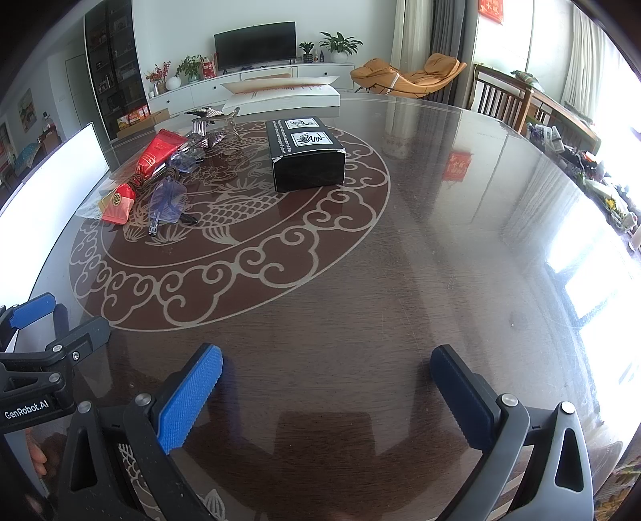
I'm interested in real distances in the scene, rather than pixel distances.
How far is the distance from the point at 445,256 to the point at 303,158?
0.12 metres

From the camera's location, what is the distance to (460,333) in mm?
118

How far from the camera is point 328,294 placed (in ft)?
0.44

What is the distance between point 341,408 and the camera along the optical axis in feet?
0.32

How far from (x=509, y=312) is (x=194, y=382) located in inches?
6.90

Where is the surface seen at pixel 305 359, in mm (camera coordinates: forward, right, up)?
(113, -9, -40)

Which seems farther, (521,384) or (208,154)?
(208,154)

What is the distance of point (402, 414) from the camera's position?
9.5cm

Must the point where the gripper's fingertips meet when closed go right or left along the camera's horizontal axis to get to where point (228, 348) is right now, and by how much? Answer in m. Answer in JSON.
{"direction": "left", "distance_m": 0.050}

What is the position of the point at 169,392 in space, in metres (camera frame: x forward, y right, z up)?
(0.065, -0.053, -0.040)

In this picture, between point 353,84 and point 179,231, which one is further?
point 353,84

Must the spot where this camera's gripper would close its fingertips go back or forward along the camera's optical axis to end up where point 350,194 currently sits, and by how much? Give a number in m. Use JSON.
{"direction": "forward", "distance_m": 0.059}

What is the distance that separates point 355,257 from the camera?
0.15 meters

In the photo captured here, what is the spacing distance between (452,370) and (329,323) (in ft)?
0.21

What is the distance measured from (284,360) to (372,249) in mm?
86

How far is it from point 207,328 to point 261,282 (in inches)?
1.61

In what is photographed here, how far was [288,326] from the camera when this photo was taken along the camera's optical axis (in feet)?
0.40

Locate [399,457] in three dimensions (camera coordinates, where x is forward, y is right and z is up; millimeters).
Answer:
(83, 33, -80)

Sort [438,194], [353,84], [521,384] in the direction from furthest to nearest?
1. [353,84]
2. [438,194]
3. [521,384]

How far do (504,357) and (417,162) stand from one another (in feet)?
0.68

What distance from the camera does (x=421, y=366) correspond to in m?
0.11

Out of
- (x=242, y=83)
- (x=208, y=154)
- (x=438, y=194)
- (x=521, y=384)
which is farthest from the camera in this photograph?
(x=242, y=83)

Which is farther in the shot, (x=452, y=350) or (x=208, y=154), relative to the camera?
(x=208, y=154)

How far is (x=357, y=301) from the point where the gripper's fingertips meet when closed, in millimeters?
28

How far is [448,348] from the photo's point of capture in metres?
0.10

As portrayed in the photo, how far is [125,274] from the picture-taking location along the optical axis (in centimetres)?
14.2

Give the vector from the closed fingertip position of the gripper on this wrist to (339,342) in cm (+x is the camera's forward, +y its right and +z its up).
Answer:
(-1.1, 0.7, 0.4)
